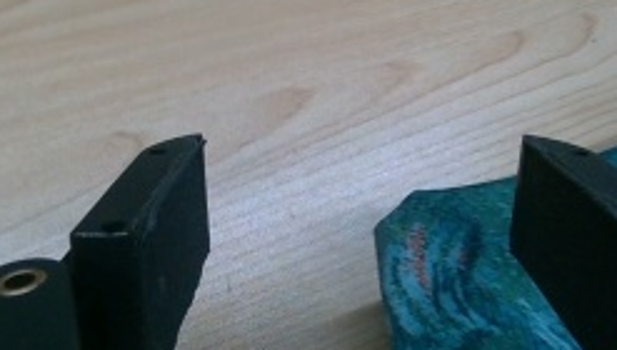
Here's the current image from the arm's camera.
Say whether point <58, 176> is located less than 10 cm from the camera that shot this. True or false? false
